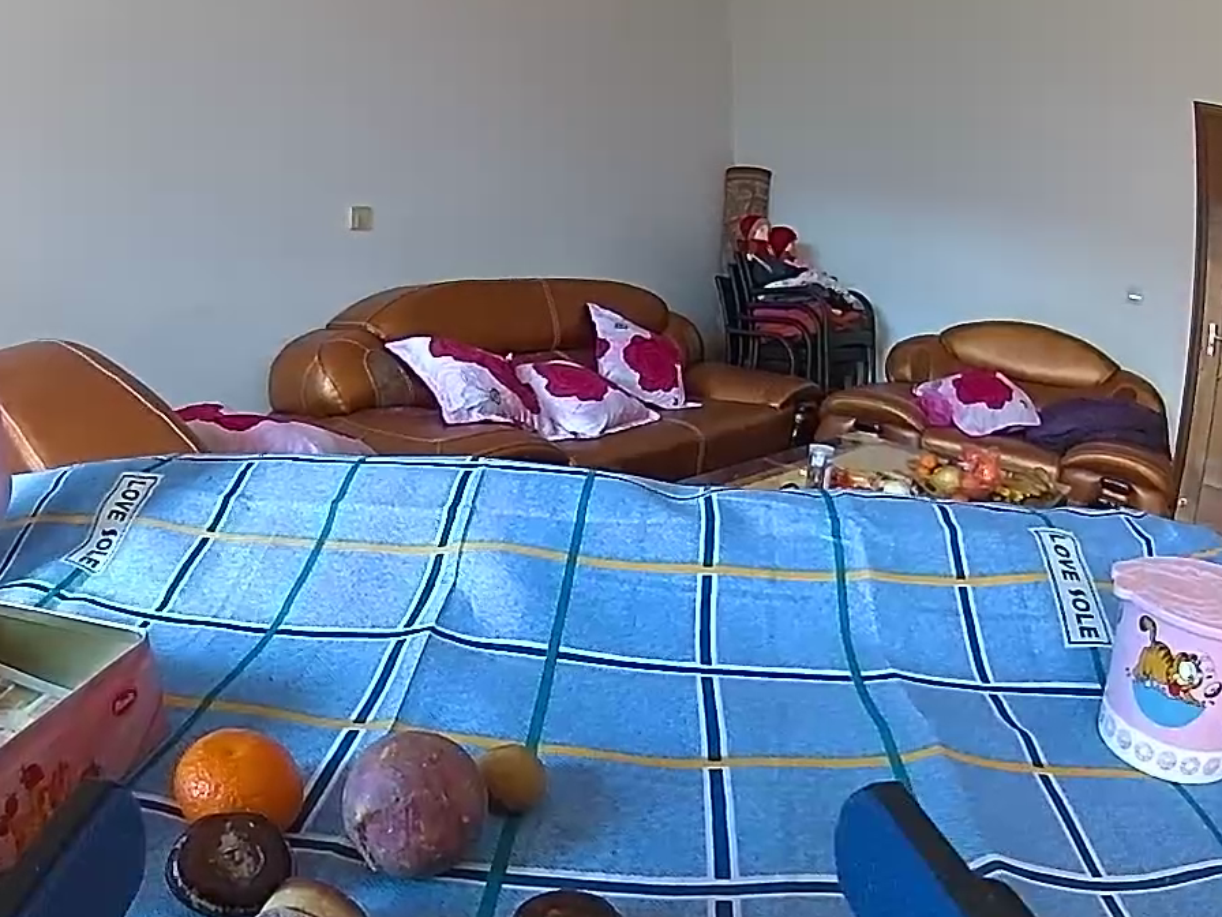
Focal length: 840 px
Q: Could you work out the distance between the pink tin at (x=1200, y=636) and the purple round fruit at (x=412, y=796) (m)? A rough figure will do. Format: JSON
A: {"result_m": 0.34}
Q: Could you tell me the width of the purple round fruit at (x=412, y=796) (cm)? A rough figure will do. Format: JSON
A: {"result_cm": 5}
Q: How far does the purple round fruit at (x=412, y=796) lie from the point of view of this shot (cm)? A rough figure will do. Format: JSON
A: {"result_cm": 26}
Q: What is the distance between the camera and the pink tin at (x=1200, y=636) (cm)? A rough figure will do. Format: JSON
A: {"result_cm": 26}
